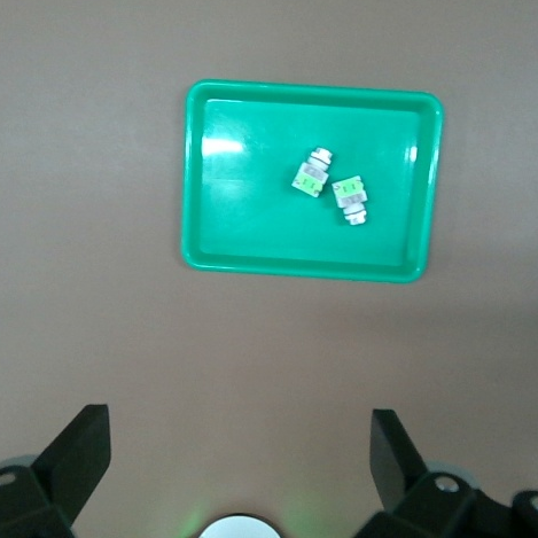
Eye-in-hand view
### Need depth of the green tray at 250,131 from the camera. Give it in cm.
The distance between the lens and the green tray at 250,131 is 60.8 cm.

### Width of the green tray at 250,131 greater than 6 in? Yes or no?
yes

